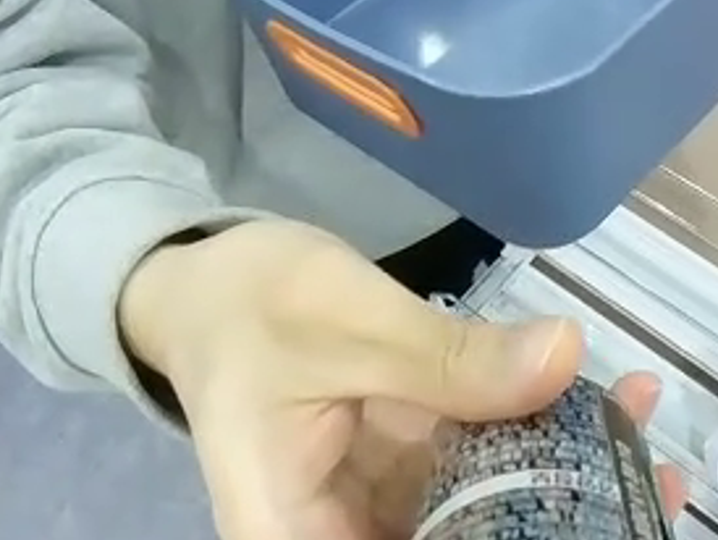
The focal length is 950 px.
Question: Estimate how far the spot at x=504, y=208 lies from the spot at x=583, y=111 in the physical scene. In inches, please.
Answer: 2.4

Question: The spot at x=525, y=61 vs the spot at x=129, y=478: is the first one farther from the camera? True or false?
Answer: false

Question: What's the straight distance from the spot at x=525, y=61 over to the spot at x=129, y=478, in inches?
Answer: 57.1

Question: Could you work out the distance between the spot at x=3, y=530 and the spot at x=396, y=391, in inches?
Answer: 69.1

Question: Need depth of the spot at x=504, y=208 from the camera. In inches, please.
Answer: 13.6

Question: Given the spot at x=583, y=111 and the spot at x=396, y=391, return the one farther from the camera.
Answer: spot at x=583, y=111

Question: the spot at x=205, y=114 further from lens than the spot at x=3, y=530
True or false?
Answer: false

